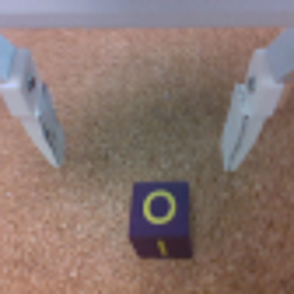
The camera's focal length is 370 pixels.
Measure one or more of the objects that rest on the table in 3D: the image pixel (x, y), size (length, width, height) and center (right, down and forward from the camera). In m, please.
purple cube: [159, 211]; [0.037, 0.036, 0.036]; [0.011, 0.047, 0.230] m

